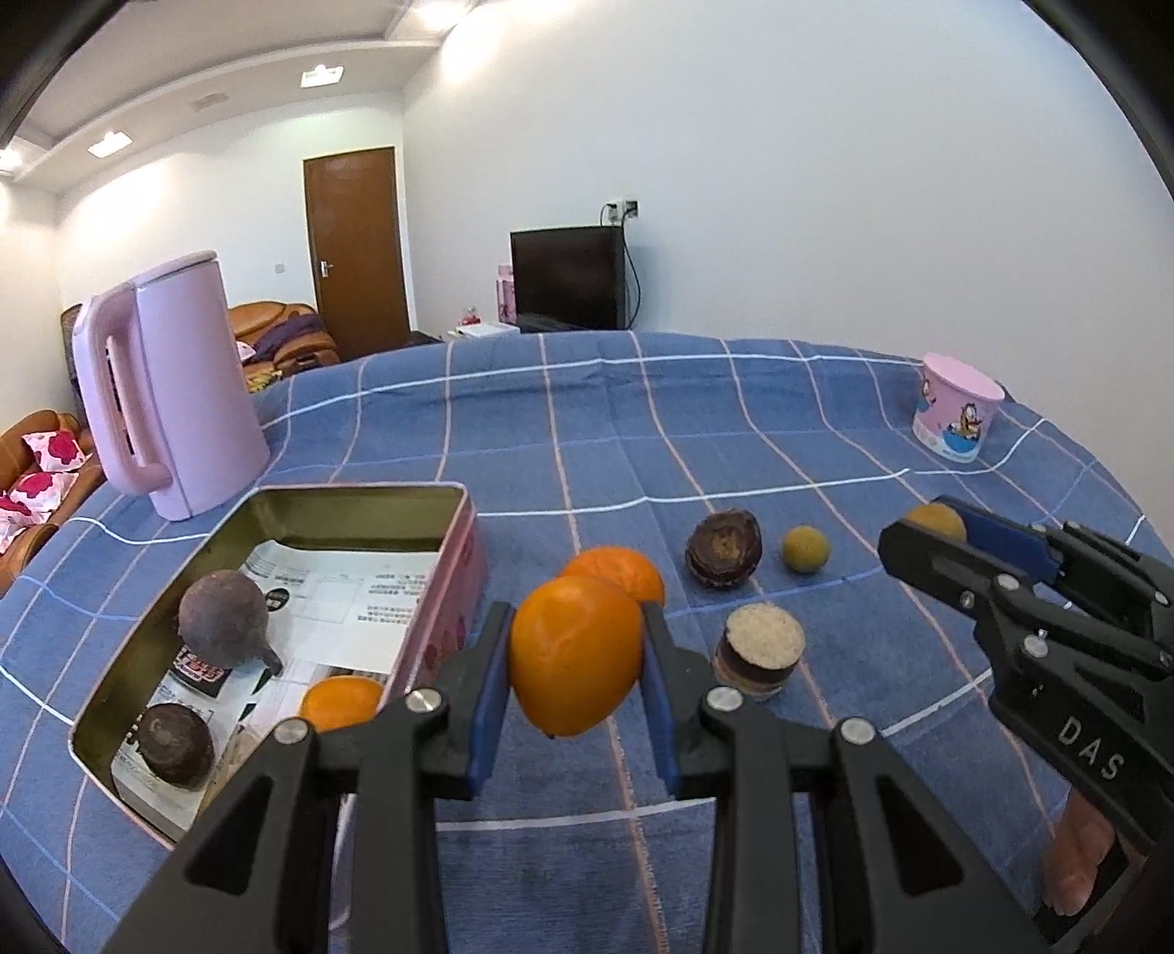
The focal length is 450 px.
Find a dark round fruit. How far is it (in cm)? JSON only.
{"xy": [723, 551], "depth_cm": 21.3}
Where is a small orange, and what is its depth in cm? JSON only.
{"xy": [577, 637], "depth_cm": 9.6}
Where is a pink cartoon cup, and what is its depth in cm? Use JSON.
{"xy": [943, 398], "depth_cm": 31.9}
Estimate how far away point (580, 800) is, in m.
0.13
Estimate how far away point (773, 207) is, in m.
1.01
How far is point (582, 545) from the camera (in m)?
0.25
